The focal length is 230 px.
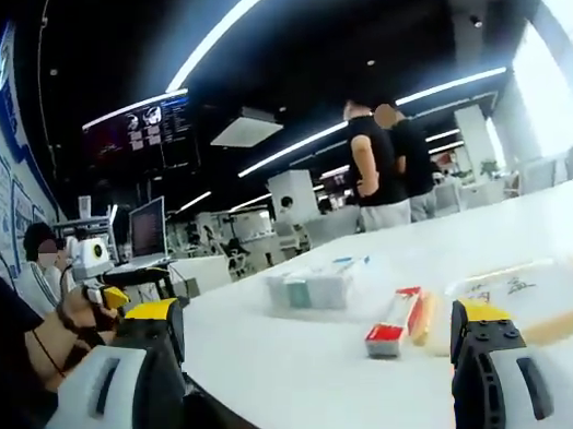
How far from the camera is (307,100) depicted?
332.3 centimetres

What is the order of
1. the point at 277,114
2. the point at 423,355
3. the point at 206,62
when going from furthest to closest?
1. the point at 277,114
2. the point at 206,62
3. the point at 423,355

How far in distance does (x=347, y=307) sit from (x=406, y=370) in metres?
0.210

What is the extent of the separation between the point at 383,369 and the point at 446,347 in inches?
2.79

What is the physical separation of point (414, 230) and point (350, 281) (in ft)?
2.203

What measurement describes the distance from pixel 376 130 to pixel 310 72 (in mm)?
2002

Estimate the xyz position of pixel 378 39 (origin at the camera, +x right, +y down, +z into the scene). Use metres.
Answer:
(1.105, -2.229, 2.141)

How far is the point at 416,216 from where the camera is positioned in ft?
4.986

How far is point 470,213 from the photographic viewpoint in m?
0.815

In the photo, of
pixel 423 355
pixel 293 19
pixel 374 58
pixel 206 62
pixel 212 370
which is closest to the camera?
pixel 423 355

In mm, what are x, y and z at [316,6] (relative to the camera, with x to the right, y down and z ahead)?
(217, -2066, 1582)

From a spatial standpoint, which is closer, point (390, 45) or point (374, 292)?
point (374, 292)

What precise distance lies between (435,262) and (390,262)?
0.477 feet

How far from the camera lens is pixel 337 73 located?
9.126 feet

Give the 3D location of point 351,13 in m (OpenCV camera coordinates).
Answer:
(0.619, -2.160, 1.706)

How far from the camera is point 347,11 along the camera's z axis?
167.5cm

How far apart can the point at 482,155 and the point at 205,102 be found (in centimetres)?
655.4

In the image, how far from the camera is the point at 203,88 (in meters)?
2.538

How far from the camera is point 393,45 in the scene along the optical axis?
2.231m

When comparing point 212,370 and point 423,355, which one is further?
point 212,370

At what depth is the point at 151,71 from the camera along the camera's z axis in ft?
6.003

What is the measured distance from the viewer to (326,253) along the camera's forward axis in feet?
3.287

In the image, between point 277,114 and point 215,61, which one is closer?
point 215,61
